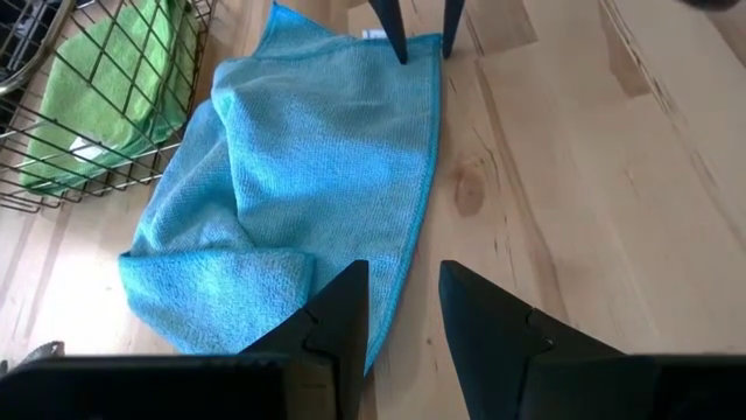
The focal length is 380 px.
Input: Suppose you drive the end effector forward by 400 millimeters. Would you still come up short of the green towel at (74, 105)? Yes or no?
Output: no
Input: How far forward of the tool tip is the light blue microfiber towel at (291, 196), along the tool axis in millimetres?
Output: 138 millimeters
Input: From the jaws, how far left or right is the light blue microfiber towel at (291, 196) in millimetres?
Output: left by 65 millimeters
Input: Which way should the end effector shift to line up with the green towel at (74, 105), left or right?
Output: left
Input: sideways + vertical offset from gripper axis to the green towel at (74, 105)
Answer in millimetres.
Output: left by 292 millimeters and up by 31 millimeters
